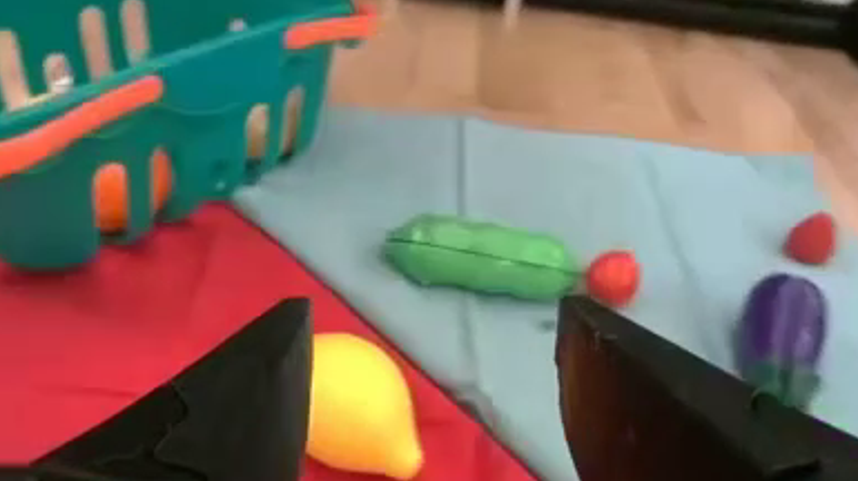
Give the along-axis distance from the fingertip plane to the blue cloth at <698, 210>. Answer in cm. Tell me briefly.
Approximately 28.1 cm.
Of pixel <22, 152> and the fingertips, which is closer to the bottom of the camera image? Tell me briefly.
The fingertips are nearer the bottom of the camera image than pixel <22, 152>.
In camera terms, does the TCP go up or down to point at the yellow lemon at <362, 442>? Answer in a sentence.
The answer is down.
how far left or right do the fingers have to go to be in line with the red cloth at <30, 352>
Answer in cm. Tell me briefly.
From here, 13.5 cm left.
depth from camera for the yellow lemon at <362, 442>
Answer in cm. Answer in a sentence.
The depth is 23.7 cm.
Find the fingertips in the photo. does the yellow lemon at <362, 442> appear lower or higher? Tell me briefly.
In the photo, the yellow lemon at <362, 442> appears lower than the fingertips.
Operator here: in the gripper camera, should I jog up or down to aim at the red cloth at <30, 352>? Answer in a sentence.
Go down to aim at the red cloth at <30, 352>.
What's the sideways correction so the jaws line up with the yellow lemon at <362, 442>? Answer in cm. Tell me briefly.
0.9 cm left, more or less.
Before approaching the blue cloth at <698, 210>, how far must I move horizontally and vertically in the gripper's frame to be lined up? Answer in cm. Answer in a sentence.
To center the blue cloth at <698, 210> on the tool axis, the gripper moves 18.0 cm right and 8.3 cm down.
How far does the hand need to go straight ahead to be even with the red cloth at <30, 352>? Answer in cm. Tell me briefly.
14.2 cm along the approach axis.
